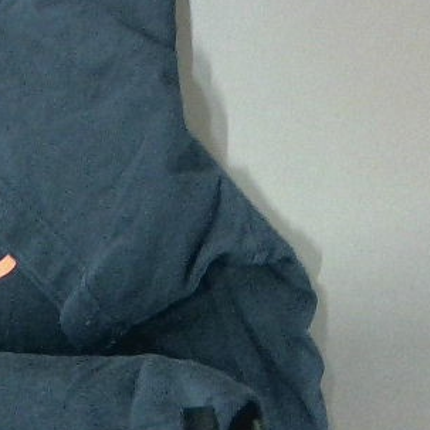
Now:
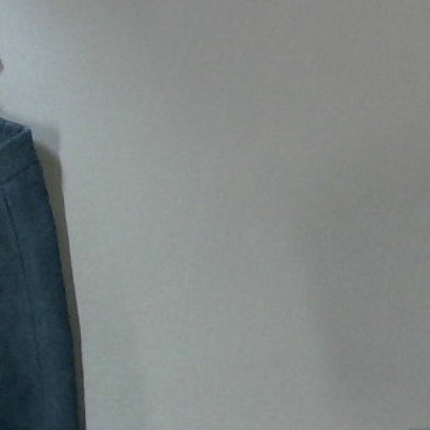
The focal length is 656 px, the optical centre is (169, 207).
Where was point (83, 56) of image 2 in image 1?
out of view
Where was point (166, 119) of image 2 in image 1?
out of view
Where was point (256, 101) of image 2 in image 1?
out of view
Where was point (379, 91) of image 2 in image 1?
out of view
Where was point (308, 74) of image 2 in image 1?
out of view
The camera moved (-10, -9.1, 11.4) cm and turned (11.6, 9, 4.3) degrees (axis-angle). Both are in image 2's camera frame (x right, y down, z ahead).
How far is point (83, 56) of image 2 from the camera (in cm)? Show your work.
Same point in image 1: out of view, so can't triangulate
Depth by eye ≈ 32.7 cm
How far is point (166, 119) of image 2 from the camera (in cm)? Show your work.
Same point in image 1: out of view, so can't triangulate
Depth by eye ≈ 30.7 cm
